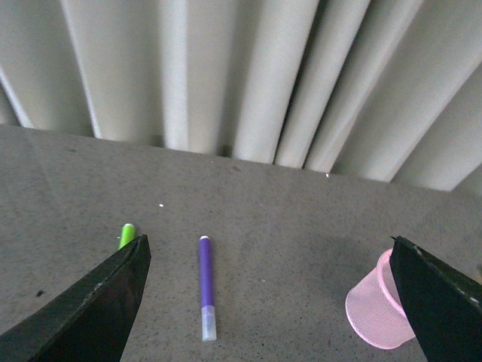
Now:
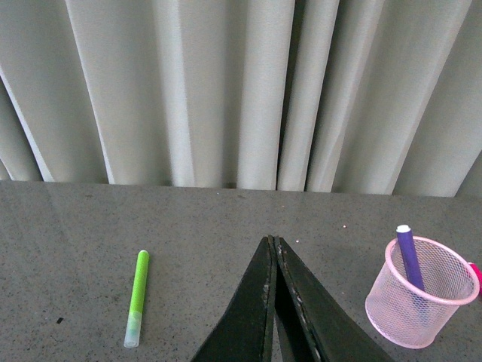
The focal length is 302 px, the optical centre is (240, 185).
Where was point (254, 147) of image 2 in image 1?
[257, 119]
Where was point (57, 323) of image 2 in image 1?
[37, 296]
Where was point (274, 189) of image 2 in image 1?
[271, 163]
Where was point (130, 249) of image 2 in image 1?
[115, 219]
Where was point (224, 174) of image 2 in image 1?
[220, 140]
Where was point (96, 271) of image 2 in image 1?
[79, 242]
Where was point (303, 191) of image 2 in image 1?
[301, 168]
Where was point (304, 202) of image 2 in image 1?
[301, 182]
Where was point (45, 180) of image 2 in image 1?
[24, 126]
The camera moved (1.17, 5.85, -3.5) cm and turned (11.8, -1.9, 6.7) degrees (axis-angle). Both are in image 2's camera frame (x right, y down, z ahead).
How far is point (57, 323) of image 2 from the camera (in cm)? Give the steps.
Same point in image 1: (37, 296)
Lens distortion: small
Without the rotation = (37, 296) rotated by (-11.8, 1.9, -6.7) degrees = (49, 396)
Parallax in y = 396 - 323 = 73 px
Pixels from centre = 396 - 185 = 211 px
Depth = (focal length * move down - pixels from centre * move ahead) / parallax = (302 * 5.85 - 211 * (-3.5)) / 73 = (1766.7 - (-738.5)) / 73 = 2505.2 / 73 = 34.3 cm
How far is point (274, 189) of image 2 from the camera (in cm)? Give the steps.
Same point in image 1: (271, 163)
Lens distortion: small
Without the rotation = (271, 163) rotated by (-11.8, 1.9, -6.7) degrees = (282, 221)
Parallax in y = 221 - 189 = 32 px
Pixels from centre = 221 - 185 = 36 px
Depth = (focal length * move down - pixels from centre * move ahead) / parallax = (302 * 5.85 - 36 * (-3.5)) / 32 = (1766.7 - (-126)) / 32 = 1892.7 / 32 = 59.1 cm
